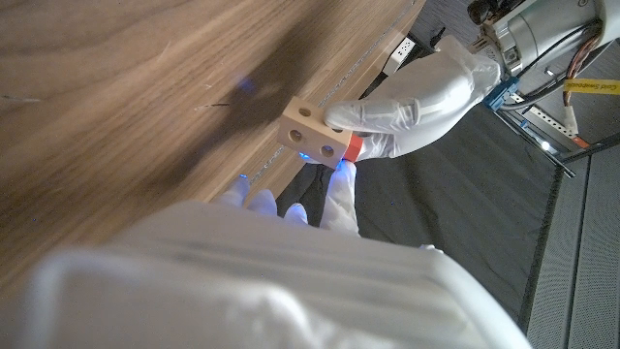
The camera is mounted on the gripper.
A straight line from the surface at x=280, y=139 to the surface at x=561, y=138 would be 220.7 cm long.
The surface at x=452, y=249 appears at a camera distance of 68.1 cm.
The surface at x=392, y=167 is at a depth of 73.3 cm.
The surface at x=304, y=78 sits 29.7 cm from the camera.
